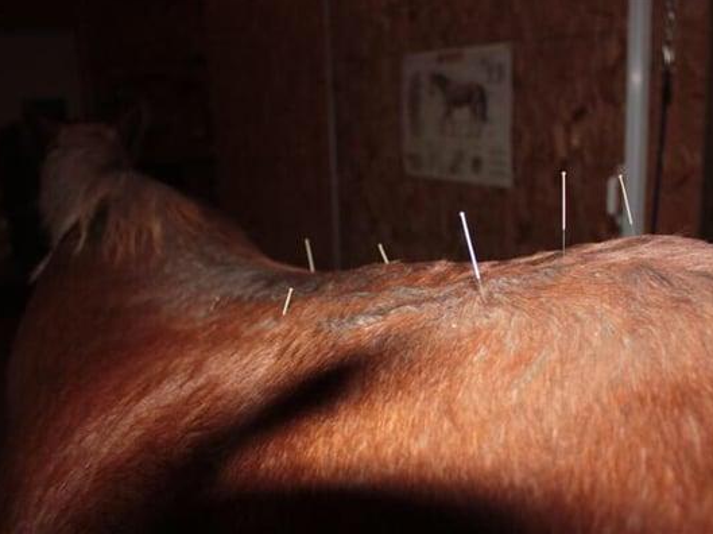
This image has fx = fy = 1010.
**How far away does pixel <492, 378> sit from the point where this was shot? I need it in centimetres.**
~226.4 centimetres

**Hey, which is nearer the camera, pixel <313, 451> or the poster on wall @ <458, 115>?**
Pixel <313, 451>

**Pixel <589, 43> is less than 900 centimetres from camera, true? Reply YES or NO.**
YES

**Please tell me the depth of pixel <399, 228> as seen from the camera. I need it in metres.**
~5.510 metres

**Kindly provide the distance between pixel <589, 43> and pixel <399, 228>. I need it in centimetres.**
~166.0 centimetres

